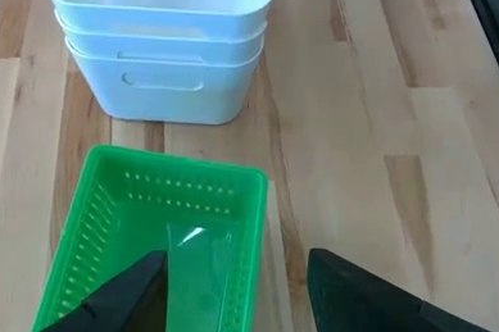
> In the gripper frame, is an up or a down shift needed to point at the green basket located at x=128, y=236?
down
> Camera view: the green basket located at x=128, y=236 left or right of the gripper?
left
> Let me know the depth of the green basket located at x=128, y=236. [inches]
12.0
